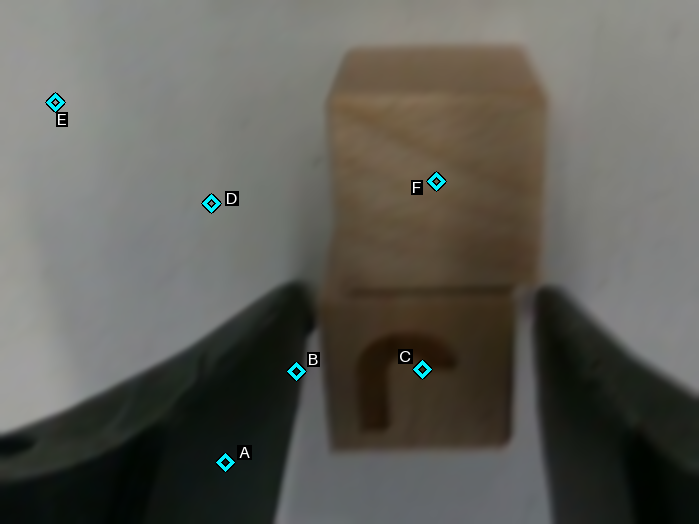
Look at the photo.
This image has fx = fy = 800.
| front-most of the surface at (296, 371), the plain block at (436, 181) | the plain block at (436, 181) |
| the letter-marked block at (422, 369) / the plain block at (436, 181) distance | 3.2 centimetres |
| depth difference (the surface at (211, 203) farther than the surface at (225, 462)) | 4.2 centimetres |
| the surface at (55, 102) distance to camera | 13.9 centimetres |
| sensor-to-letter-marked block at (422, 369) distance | 12.3 centimetres |
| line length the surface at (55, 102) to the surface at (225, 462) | 7.2 centimetres |
